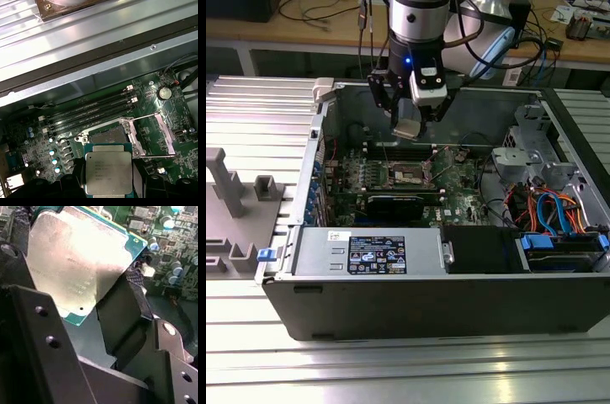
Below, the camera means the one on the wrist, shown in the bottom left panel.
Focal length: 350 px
**Question:** What is the depth separation between pixel 42,297 and the cpu at 78,259, the farther of the two?
A: 4.1 inches
B: 1.9 inches
C: 8.9 inches
**Answer:** B

**Question:** How far does pixel 176,222 lie from the point of view of this shot?
A: 23.0 inches
B: 49.8 inches
C: 10.6 inches
D: 4.9 inches
**Answer:** C

**Question:** In this picture, how far from the camera is pixel 64,331?
A: 2.2 inches
B: 3.4 inches
C: 1.4 inches
D: 0.9 inches
**Answer:** B

**Question:** Estimate how far from the lens pixel 71,296 is.
A: 9.5 inches
B: 3.6 inches
C: 2.2 inches
D: 5.9 inches
**Answer:** D

**Question:** Report the depth value at pixel 125,294.
A: 11.8 inches
B: 5.5 inches
C: 2.6 inches
**Answer:** B

